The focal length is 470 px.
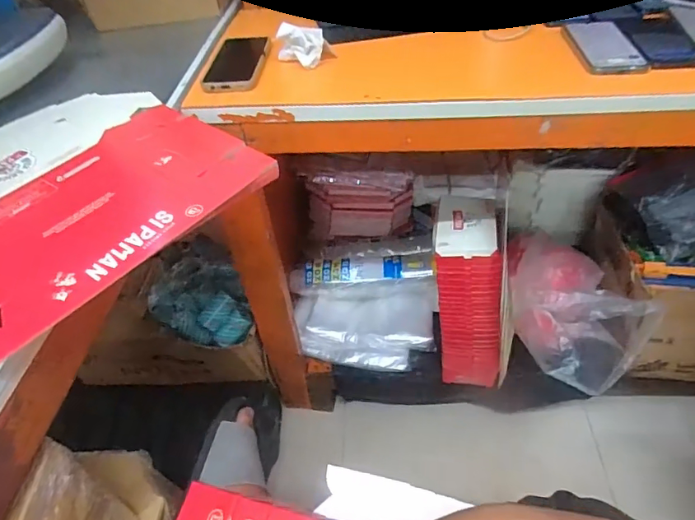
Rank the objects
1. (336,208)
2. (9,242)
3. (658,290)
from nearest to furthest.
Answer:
(9,242), (658,290), (336,208)

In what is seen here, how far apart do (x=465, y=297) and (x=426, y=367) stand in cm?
27.2

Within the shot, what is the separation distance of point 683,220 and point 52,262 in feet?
3.843

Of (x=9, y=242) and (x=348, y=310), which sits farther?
(x=348, y=310)

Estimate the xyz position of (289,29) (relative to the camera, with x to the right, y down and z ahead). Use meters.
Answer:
(-0.085, -0.339, 0.693)

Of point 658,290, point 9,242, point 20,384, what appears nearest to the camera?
point 20,384

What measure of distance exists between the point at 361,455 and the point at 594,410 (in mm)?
567

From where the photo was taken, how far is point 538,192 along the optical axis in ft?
4.183

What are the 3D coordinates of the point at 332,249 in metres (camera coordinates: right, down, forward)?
(-0.039, -0.026, 1.195)

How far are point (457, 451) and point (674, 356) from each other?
0.502m

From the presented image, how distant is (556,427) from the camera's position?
108.8cm

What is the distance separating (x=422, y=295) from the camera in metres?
1.228

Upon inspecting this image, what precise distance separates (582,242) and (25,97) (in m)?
1.275

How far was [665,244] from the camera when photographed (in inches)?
39.94

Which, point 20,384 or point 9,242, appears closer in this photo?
point 20,384

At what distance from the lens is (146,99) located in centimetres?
63.1

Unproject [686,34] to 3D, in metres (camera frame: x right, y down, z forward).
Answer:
(0.484, -0.322, 0.675)

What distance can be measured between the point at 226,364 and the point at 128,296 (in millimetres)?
299

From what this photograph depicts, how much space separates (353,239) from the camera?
4.010 ft

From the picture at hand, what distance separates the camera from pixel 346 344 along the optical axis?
3.693ft

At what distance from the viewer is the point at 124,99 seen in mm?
633

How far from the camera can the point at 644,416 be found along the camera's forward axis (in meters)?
1.119
